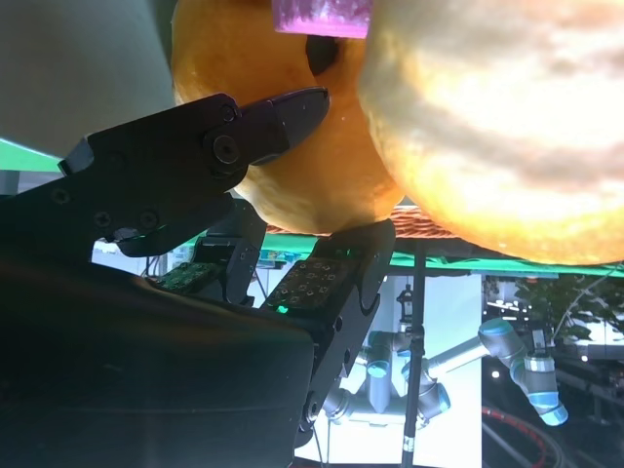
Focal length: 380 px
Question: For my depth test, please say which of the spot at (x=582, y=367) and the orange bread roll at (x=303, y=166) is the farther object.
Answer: the spot at (x=582, y=367)

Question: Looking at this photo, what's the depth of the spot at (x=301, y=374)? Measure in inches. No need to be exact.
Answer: 3 in

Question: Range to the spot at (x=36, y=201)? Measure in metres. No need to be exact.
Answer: 0.06 m

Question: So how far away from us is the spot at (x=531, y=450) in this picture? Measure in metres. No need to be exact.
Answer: 3.73 m

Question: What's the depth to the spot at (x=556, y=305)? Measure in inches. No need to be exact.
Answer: 112 in

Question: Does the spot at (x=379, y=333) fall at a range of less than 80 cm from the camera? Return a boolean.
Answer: false

